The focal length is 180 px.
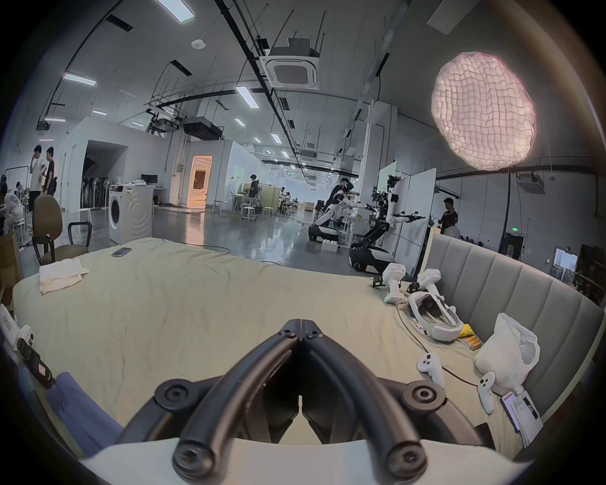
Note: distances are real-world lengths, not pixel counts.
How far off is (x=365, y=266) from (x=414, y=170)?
5922mm

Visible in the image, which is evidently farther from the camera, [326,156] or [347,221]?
[326,156]

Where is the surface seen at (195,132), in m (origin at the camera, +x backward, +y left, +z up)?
(-5.160, 4.068, 4.181)

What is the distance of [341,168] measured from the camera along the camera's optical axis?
6633 millimetres

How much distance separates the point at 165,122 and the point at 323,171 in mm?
6690

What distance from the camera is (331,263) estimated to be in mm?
2833

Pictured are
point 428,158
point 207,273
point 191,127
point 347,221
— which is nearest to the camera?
point 207,273

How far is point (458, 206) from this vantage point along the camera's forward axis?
5.911 m

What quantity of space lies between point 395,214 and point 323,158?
5506mm

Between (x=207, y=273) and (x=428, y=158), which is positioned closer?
(x=207, y=273)

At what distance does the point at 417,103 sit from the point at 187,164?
880.0 centimetres

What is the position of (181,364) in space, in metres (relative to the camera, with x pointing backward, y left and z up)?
(-0.276, 0.270, -0.269)

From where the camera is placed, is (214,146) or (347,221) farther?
(214,146)

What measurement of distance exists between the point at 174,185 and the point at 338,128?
276.05 inches

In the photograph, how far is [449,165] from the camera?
548.9cm

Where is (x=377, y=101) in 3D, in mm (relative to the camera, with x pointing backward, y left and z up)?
(-2989, -1680, 3195)

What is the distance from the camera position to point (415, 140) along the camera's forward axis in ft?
17.568

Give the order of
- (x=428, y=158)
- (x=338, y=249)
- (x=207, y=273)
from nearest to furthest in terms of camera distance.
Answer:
(x=207, y=273) < (x=338, y=249) < (x=428, y=158)

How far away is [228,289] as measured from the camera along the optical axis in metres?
0.645

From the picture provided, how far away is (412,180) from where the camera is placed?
112.25 inches

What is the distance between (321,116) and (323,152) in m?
1.566

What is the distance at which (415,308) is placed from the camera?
2.011ft

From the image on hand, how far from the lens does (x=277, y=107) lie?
490.4 cm
